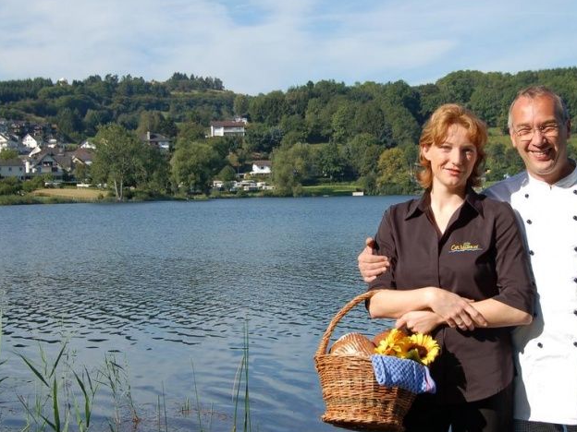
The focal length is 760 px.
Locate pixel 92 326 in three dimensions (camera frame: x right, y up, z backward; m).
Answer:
(-4.10, -2.32, -16.10)

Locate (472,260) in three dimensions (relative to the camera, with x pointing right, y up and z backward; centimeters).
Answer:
(85, -21, -348)

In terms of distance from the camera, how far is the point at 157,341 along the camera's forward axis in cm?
1440

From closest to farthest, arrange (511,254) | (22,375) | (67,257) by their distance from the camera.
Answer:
(511,254) < (22,375) < (67,257)

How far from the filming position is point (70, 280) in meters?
24.0

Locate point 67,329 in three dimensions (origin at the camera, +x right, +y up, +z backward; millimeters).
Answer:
(-4528, -2332, -15791)

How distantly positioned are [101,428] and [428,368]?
263 inches

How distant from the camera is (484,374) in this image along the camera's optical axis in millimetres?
3424

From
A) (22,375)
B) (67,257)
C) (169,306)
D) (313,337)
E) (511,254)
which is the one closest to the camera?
(511,254)

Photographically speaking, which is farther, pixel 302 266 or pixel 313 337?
pixel 302 266

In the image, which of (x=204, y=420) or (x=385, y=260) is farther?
(x=204, y=420)

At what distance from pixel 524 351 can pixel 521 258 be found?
0.49 meters

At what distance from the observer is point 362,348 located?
11.2 feet

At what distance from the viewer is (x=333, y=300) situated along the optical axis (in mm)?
18804

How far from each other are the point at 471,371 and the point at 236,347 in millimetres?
10578

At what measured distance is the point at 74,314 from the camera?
17.6m

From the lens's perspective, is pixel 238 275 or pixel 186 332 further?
pixel 238 275

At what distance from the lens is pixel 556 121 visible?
3538mm

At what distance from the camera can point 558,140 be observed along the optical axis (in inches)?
141

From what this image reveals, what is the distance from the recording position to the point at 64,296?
2044 centimetres

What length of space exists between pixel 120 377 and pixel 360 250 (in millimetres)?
18848

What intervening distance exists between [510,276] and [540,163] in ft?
1.94

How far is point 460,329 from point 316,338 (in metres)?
11.1
